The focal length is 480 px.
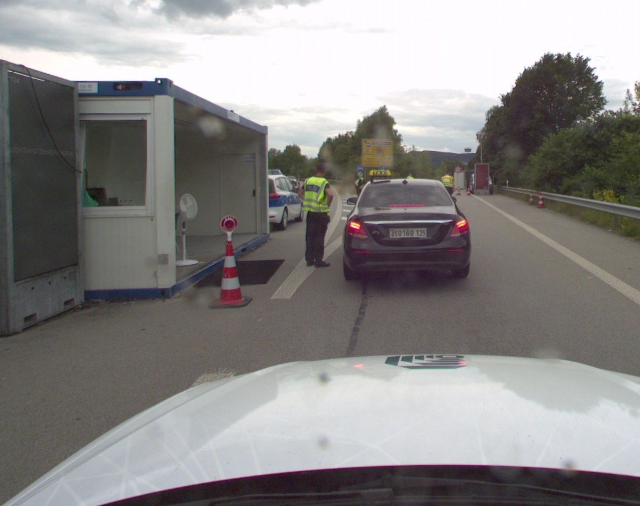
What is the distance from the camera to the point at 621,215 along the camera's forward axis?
38.7ft

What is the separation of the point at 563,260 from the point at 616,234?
4.75 metres

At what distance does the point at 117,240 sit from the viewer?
22.7ft

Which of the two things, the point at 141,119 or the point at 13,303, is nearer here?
the point at 13,303

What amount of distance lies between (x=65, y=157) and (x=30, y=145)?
54 cm

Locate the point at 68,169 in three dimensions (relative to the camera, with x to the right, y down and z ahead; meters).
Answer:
(-2.94, -1.05, 6.50)

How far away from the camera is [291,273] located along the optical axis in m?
7.90

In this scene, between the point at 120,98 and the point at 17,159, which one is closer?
the point at 17,159

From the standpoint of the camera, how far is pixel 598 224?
13.4 m

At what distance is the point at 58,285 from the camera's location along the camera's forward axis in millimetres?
6362

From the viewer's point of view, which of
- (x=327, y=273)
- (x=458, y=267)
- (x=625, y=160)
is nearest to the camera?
(x=458, y=267)

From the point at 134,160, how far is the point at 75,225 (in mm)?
4410

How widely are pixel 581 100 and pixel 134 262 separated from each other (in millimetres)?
39480

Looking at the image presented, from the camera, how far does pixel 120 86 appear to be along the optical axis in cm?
660

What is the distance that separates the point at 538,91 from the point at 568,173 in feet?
61.0

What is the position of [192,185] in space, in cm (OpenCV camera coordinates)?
(-303, -171, 1276)

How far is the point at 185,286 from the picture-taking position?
7.32 metres

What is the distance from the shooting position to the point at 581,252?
8.62m

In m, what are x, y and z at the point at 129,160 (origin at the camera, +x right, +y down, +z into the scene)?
(-3.76, -1.93, 10.68)

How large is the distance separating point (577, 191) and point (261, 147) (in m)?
13.6

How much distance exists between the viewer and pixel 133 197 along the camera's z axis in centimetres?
1079

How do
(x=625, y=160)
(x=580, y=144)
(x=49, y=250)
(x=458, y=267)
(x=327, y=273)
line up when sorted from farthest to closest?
(x=580, y=144) → (x=625, y=160) → (x=327, y=273) → (x=458, y=267) → (x=49, y=250)

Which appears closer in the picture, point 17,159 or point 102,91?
point 17,159
